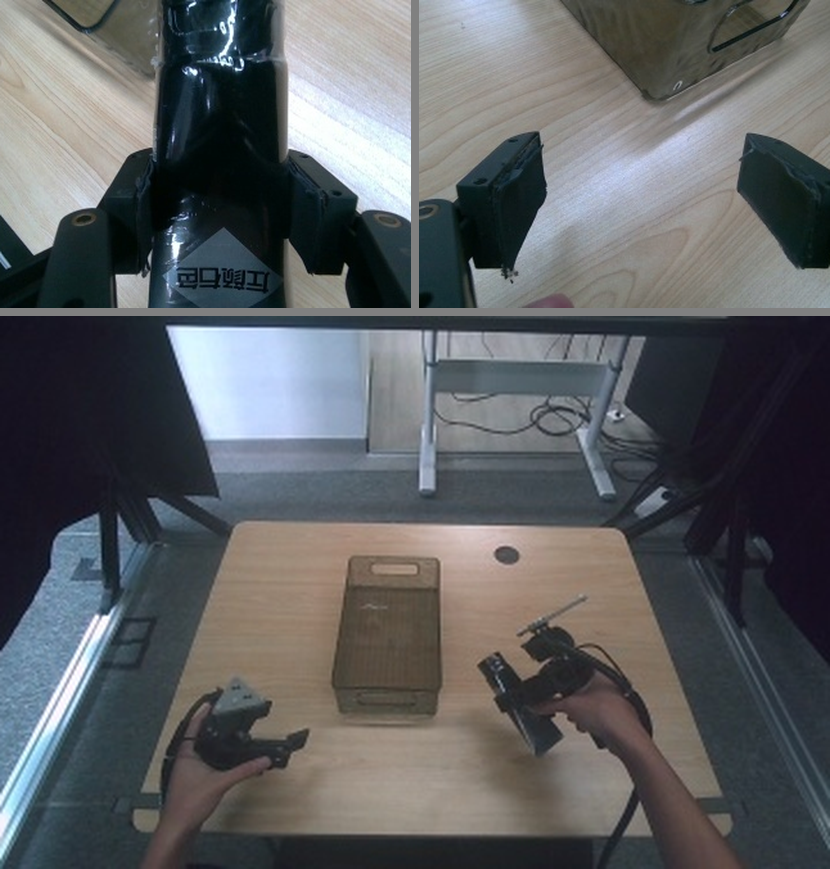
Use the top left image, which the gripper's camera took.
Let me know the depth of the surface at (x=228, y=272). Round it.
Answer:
8 cm
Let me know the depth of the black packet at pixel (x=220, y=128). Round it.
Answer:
8 cm
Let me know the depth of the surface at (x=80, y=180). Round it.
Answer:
22 cm
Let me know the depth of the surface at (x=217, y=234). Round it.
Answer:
8 cm
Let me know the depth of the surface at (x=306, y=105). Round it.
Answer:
18 cm
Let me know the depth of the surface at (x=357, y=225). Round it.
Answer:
7 cm
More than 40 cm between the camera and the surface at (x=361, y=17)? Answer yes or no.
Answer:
No
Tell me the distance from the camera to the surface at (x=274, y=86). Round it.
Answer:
8 cm
